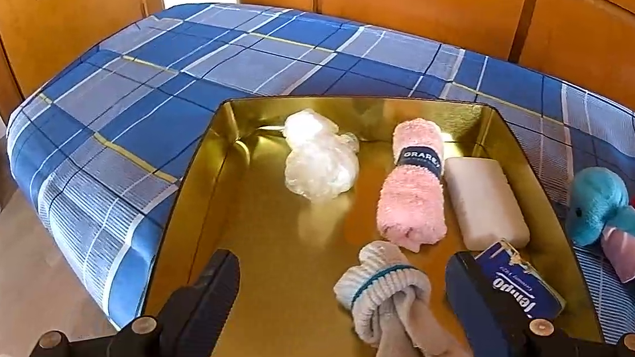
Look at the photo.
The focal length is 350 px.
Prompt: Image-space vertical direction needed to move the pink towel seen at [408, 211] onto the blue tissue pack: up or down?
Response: down

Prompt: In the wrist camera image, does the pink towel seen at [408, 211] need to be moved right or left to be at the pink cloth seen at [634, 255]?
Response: right

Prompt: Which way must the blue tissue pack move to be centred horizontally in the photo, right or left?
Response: left

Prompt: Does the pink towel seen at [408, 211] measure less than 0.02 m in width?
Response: no

